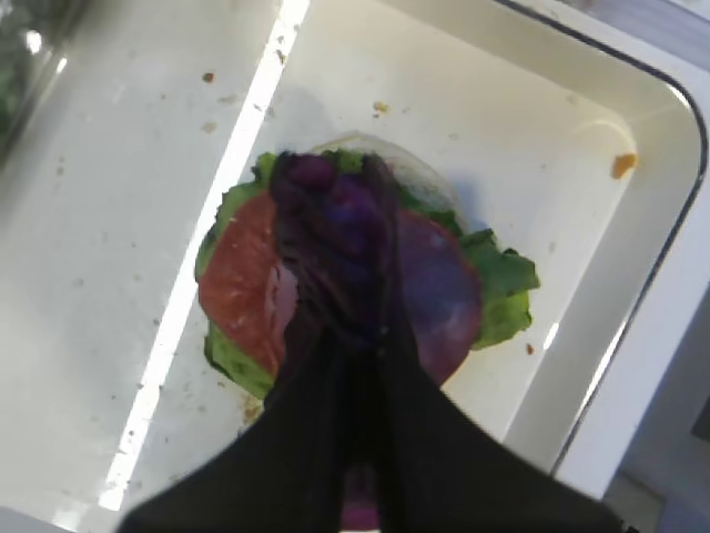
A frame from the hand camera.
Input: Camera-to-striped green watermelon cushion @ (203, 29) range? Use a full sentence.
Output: I don't see the striped green watermelon cushion anywhere in the frame.
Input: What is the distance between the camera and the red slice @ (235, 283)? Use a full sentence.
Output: The distance from the camera to the red slice @ (235, 283) is 17.7 centimetres.
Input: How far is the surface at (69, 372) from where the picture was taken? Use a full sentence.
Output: Looking through the camera, the surface at (69, 372) is about 20.7 centimetres away.
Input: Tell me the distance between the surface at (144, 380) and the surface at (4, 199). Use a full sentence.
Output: The distance separating the surface at (144, 380) and the surface at (4, 199) is roughly 8.2 centimetres.
